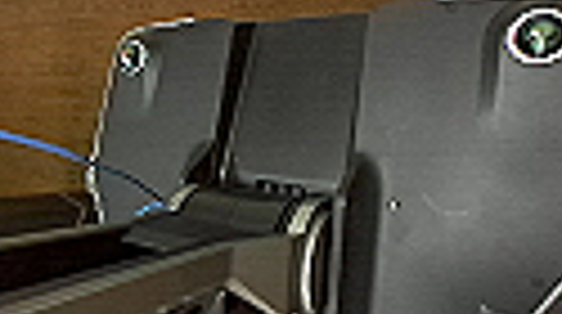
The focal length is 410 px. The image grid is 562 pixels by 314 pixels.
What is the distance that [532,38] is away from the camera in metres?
0.388

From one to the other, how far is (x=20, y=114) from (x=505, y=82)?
1.252 meters

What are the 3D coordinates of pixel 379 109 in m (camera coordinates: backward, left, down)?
(-0.449, -0.110, -0.053)

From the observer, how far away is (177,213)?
0.431 meters

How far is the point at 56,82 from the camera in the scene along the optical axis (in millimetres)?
1117

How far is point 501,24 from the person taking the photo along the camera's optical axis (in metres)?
0.405

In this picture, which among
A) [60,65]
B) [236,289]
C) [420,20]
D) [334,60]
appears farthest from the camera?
[60,65]

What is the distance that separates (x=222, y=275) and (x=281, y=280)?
0.072 meters

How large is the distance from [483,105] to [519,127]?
39 millimetres

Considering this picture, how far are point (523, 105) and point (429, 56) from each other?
0.348 feet

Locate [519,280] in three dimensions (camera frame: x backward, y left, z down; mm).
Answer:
(-378, -221, 115)

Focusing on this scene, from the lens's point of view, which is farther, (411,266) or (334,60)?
(334,60)

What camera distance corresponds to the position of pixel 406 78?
44.2 centimetres

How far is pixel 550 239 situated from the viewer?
37.2 cm

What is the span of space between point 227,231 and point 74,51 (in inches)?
37.27

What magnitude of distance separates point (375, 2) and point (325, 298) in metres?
0.547

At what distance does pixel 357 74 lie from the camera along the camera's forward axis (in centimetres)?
51.0

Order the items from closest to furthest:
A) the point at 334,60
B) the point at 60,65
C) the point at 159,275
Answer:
the point at 159,275
the point at 334,60
the point at 60,65

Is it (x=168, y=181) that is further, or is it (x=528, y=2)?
(x=168, y=181)

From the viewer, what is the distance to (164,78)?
0.603 meters

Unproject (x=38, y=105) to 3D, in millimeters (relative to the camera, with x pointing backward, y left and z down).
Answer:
(-1145, 682, -146)

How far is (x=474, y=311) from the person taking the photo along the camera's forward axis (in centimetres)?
38.8

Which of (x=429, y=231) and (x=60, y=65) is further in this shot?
(x=60, y=65)
